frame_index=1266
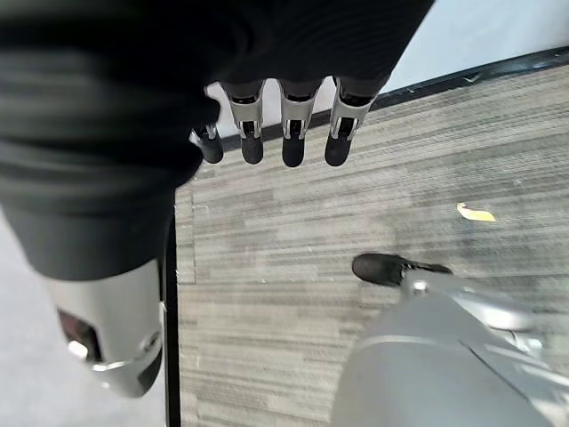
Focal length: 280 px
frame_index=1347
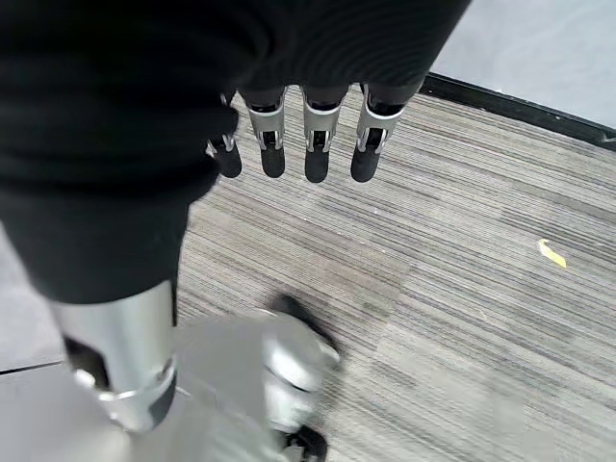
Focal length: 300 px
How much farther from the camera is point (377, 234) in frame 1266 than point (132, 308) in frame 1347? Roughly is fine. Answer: 21 in
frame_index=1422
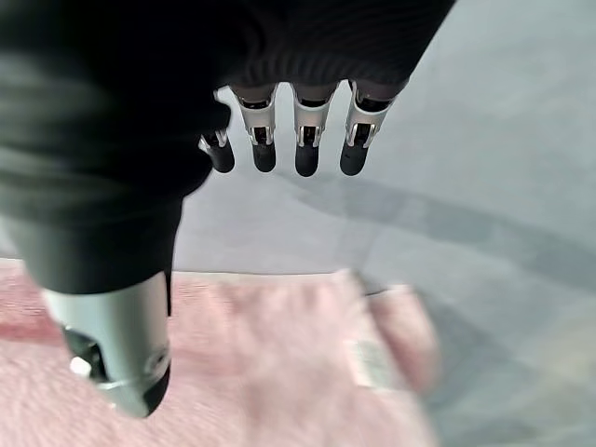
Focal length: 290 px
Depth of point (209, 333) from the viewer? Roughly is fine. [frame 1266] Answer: 32 in
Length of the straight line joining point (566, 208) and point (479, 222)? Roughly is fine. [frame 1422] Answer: 3 in
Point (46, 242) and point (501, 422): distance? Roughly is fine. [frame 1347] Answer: 27 in
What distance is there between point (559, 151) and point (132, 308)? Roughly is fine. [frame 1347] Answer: 31 in
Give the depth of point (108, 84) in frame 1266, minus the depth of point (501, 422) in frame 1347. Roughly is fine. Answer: -19 in
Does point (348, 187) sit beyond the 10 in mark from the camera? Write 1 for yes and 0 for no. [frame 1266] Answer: 1
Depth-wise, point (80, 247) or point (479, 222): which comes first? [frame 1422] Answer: Point (80, 247)
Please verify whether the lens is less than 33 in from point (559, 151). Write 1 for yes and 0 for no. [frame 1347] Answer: 1
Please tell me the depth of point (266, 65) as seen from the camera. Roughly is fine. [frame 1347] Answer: 3 in
